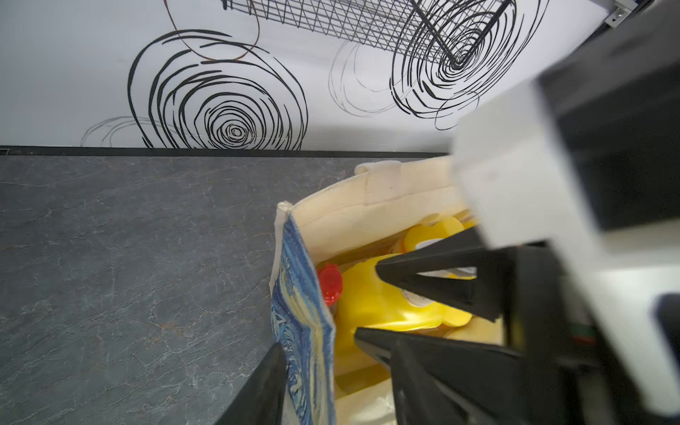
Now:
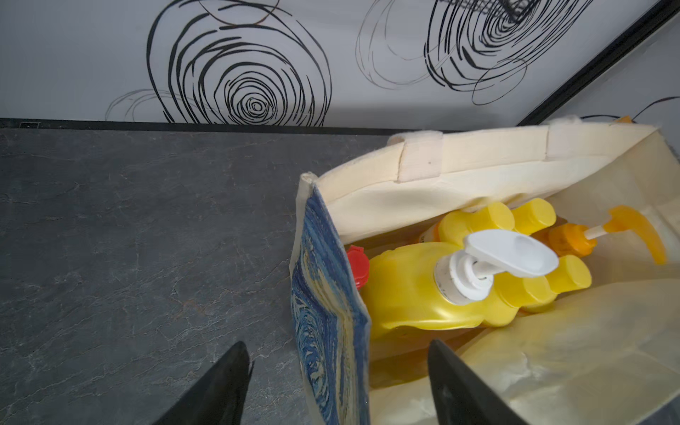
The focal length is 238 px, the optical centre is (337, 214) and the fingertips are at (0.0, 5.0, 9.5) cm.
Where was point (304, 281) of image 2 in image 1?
[282, 298]
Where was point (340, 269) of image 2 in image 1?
[311, 285]
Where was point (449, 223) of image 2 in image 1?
[412, 236]
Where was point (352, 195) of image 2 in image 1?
[325, 217]
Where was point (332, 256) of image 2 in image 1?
[304, 274]
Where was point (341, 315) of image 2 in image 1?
[313, 327]
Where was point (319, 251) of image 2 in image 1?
[294, 269]
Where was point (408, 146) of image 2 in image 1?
[372, 175]
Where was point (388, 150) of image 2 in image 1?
[355, 179]
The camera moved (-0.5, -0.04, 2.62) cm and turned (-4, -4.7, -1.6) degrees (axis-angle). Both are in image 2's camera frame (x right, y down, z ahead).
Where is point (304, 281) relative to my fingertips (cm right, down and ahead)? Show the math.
Same point in image 1: (282, 298)
Lens distortion: small
With the camera's turn undone = (282, 298) rotated by (4, 4.7, 1.6) degrees = (301, 277)
Shift in y = 277 - 281 = -4 px, too small to triangulate
Estimated depth ≈ 18.3 cm
Right of the camera ≈ -2.6 cm
Down from the camera ≈ 4.8 cm
From the fingertips = (right, down, depth) - fingertips = (-2.6, 4.8, 18.3) - (0.0, 5.0, 9.5) = (-2.6, -0.2, 8.8) cm
Between the fingers? no
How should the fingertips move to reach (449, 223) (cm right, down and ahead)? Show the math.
Same point in image 1: (412, 236)
Lens distortion: small
With the camera's turn undone = (412, 236) rotated by (4, 4.7, 1.6) degrees = (433, 222)
Shift in x = 433 - 449 = -16 px
Pixels from centre = 433 - 337 = 96 px
Depth = (focal length × move right - pixels from centre × move ahead) / shift = (238 × (-0.5) - 96 × 2.62) / (-16) = (-119 - 251.52) / (-16) = -370.52 / (-16) = 23.2 cm
Right of the camera = (x - centre x) × depth / focal length = (449 - 337) × 23.2 / 238 = 10.9 cm
Down from the camera = (y - centre y) × depth / focal length = (223 - 214) × 23.2 / 238 = 0.9 cm
From the fingertips = (right, down, depth) - fingertips = (10.9, 0.9, 23.2) - (0.0, 5.0, 9.5) = (10.9, -4.1, 13.7) cm
Between the fingers? no
